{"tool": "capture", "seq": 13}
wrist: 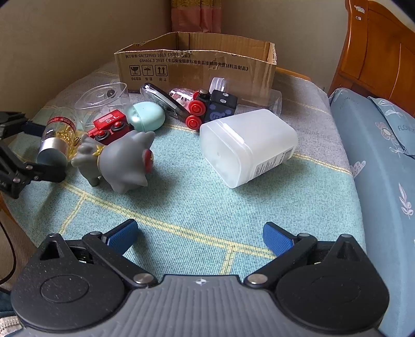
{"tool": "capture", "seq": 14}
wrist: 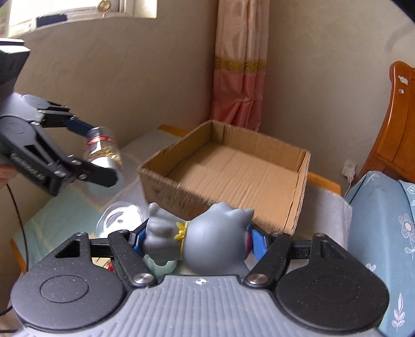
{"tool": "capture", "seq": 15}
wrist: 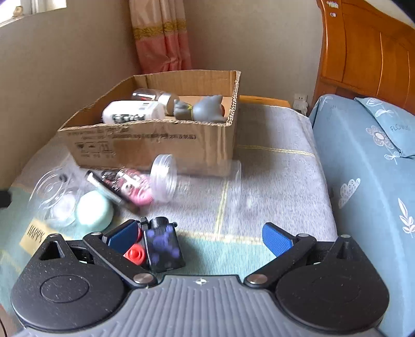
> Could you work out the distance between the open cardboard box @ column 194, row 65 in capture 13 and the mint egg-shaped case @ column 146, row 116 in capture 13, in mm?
About 105 mm, straight-line.
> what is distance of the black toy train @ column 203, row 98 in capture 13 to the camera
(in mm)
The depth is 196 mm.
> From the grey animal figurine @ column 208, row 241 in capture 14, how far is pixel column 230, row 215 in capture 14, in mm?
approx 22 mm
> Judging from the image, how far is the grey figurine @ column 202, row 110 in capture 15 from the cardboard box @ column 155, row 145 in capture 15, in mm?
Roughly 88 mm.
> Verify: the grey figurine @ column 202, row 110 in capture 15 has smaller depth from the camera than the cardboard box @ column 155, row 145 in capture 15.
Nope
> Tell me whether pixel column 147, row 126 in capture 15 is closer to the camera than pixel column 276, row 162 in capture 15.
Yep
